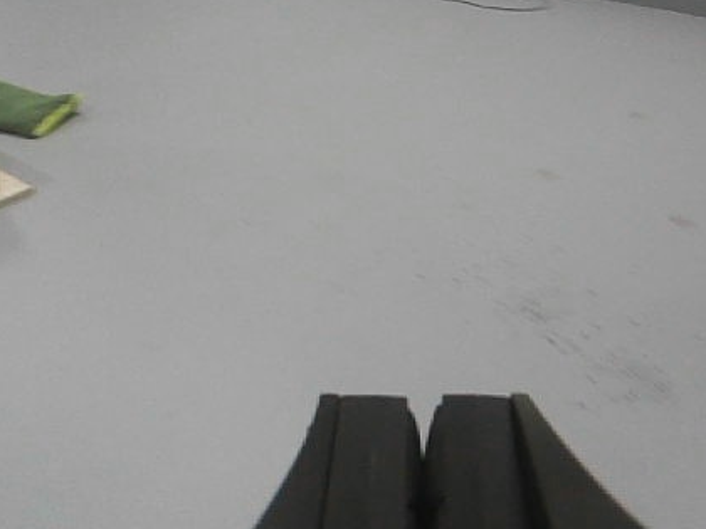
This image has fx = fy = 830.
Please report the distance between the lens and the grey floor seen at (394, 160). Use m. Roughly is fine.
2.1
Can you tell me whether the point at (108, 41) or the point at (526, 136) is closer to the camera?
point at (526, 136)
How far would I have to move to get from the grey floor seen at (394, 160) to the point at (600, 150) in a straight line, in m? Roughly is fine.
0.5
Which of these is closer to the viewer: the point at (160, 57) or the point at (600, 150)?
point at (600, 150)
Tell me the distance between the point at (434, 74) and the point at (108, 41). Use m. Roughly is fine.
1.2
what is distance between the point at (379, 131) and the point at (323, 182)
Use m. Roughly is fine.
0.3
